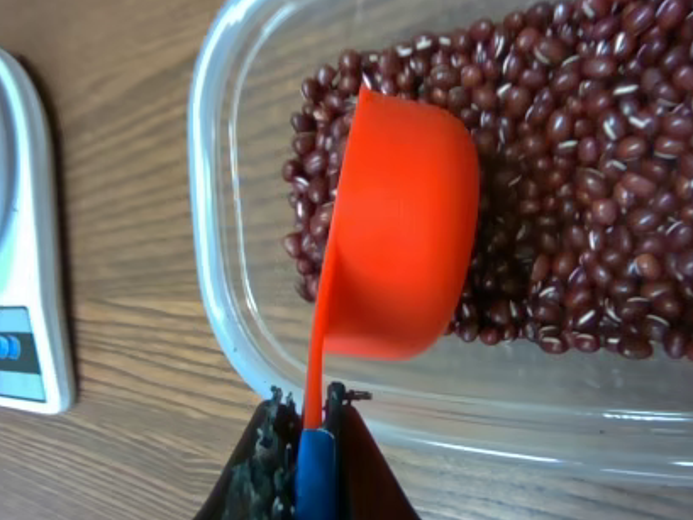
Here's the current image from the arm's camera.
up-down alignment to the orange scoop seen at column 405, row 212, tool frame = 3 centimeters up
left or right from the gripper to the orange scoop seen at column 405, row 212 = Right
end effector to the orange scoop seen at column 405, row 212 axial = 3 centimeters
